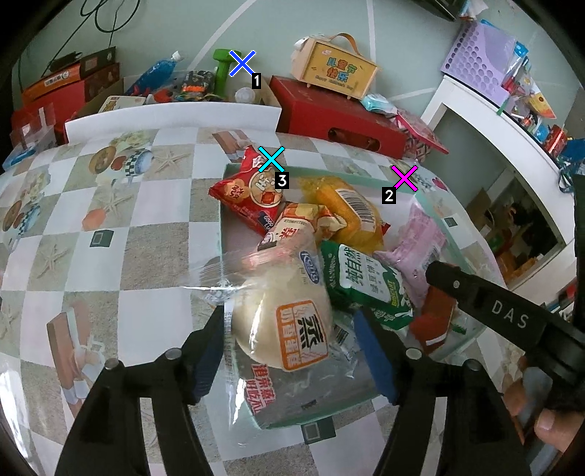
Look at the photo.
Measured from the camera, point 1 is 0.45 metres away.
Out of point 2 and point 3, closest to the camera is point 3.
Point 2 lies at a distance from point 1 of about 0.52 metres.
